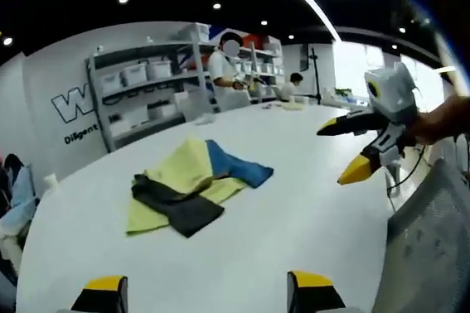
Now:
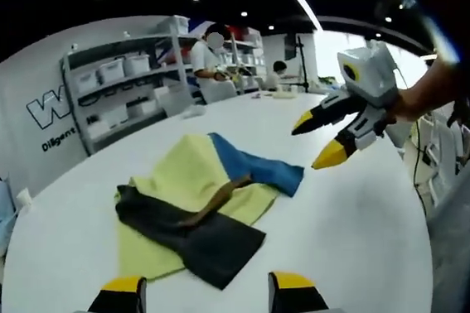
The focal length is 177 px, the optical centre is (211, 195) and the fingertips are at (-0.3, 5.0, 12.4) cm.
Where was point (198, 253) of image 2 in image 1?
[179, 216]
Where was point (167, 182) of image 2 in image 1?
[170, 173]
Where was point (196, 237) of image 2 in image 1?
[180, 207]
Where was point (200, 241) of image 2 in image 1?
[182, 209]
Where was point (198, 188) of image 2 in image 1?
[190, 178]
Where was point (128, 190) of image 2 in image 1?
[142, 178]
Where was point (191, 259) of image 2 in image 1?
[173, 219]
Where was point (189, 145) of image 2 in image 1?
[188, 148]
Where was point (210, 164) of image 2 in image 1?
[201, 162]
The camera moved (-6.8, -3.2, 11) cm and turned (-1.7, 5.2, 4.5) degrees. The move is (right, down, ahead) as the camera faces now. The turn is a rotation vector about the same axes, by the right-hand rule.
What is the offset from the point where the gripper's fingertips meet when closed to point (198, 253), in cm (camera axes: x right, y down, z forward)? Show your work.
In image 1: (179, 216)
Lens distortion: small
Without the rotation = (179, 216) rotated by (1.7, -5.2, -4.5) degrees = (164, 214)
Disparity in y = 214 - 253 = -39 px
Pixels from centre = 214 - 195 = 19 px
Depth = (focal length * move down - pixels from centre * move ahead) / disparity = (177 * (-3.2) - 19 * 11) / (-39) = (-566.4 - 209) / (-39) = -775.4 / (-39) = 19.9 cm
Right of the camera: about -1.6 cm
Down from the camera: about 6.8 cm
From the fingertips = (right, down, depth) - fingertips = (-1.6, 6.8, 19.9) - (-0.3, 5.0, 12.4) = (-1.3, 1.8, 7.5) cm
Between the fingers? no
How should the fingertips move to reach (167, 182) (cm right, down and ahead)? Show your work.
In image 1: (170, 173)
Lens distortion: too large to triangulate
Depth by eye: about 28.4 cm
Right of the camera: about -7.2 cm
Down from the camera: about -2.0 cm
From the fingertips = (right, down, depth) - fingertips = (-7.2, -2.0, 28.4) - (-0.3, 5.0, 12.4) = (-6.9, -7.0, 16.0) cm
Between the fingers? no
